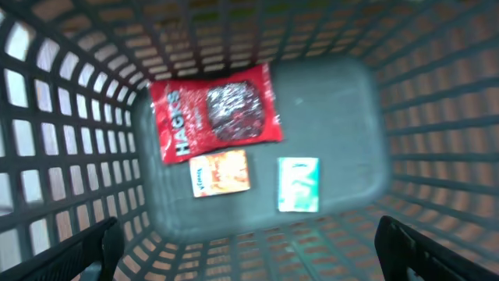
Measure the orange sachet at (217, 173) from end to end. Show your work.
Actual size ≈ 7.6 cm
Endpoints: (191, 177), (247, 169)
Size in pixels = √((247 − 191)² + (177 − 169)²) = 57 px
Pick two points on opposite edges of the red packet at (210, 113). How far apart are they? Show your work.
Actual size ≈ 16.1 cm
Endpoints: (156, 123), (273, 103)
Size in pixels = √((273 − 156)² + (123 − 103)²) = 119 px
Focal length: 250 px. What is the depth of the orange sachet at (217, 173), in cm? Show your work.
Depth = focal length × actual size / size in pixels = 250 × 7.6 / 57 = 33.3 cm
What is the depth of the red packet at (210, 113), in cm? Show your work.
Depth = focal length × actual size / size in pixels = 250 × 16.1 / 119 = 33.8 cm
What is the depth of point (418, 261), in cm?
7.1
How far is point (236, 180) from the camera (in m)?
0.342
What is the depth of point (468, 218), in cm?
24.9
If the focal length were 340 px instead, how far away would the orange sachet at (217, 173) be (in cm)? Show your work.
Depth = focal length × actual size / size in pixels = 340 × 7.6 / 57 = 45.3 cm
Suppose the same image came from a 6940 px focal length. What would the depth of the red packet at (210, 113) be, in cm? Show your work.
Depth = focal length × actual size / size in pixels = 6940 × 16.1 / 119 = 938.9 cm
